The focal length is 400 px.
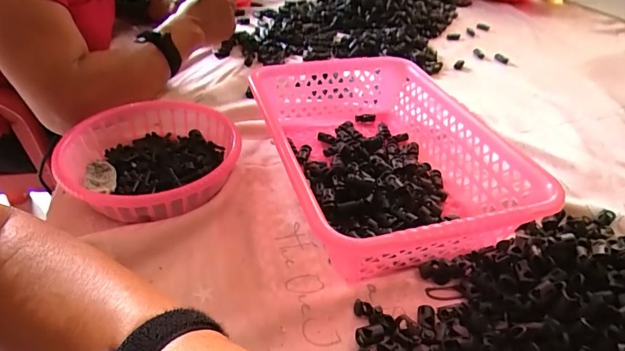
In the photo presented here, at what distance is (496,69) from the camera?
2.342 feet

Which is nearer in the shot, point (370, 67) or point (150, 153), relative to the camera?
point (150, 153)

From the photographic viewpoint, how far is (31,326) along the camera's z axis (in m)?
0.218

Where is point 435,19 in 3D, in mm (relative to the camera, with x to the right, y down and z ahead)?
(253, -322, 821)

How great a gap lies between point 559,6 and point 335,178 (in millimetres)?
1017

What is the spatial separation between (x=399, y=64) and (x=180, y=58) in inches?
11.96

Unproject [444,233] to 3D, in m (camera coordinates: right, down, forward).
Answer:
(0.095, 0.042, 0.286)

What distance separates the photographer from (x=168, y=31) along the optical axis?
21.29 inches

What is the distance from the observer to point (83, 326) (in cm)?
20.2

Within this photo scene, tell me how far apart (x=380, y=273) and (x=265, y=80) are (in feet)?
0.870

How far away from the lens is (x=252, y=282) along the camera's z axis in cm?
32.8

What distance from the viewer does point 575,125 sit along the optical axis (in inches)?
22.29

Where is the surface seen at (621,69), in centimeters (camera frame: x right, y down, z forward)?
(55.3, -18.9, 71.4)

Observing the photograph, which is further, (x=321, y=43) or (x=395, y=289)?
(x=321, y=43)

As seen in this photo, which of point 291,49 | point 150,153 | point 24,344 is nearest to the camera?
point 24,344

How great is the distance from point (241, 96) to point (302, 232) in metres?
0.289

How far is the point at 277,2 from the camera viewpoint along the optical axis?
0.813m

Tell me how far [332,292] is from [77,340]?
0.183 metres

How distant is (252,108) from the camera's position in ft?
1.697

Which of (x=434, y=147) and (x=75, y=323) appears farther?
(x=434, y=147)

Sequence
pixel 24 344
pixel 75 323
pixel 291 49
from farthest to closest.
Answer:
1. pixel 291 49
2. pixel 24 344
3. pixel 75 323

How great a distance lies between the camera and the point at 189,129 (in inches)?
18.86

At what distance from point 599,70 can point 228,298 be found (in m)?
0.754
